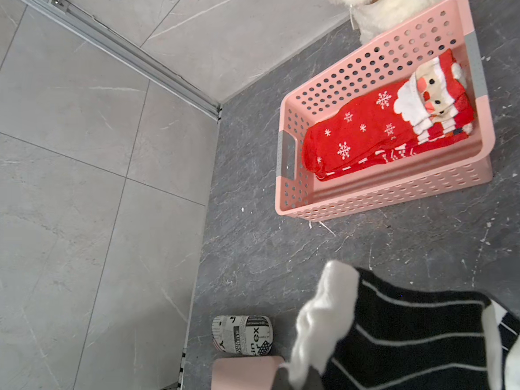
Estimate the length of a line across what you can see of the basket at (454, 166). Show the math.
Physical size ≈ 29.7 cm
Edges: (278, 132), (485, 85)
Size in the image = √((485 − 278)² + (132 − 85)²) = 212 px
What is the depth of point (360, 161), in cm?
44.3
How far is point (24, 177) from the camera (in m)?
0.574
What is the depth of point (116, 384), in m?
0.635
